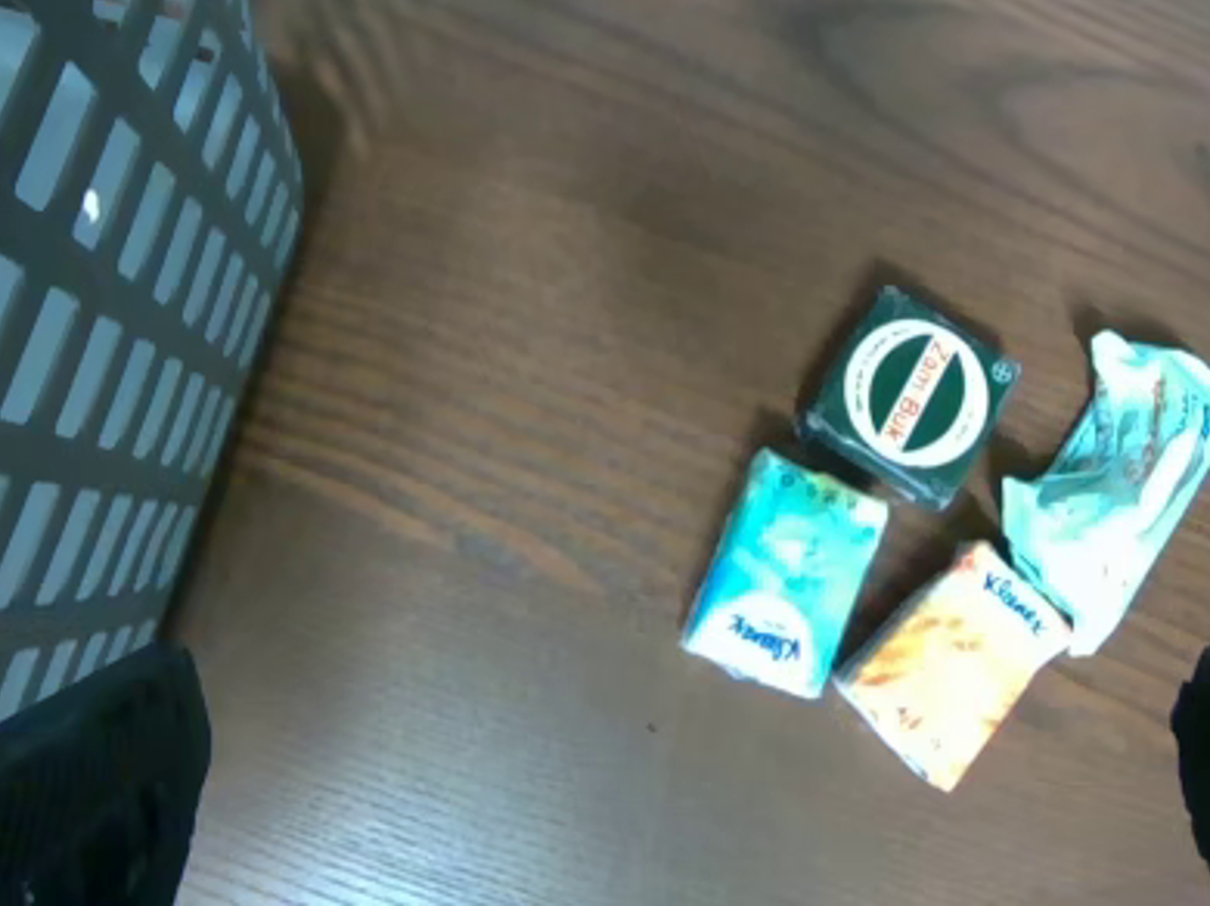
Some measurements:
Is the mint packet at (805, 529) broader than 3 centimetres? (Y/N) Y
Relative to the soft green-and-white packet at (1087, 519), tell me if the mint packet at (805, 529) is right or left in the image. left
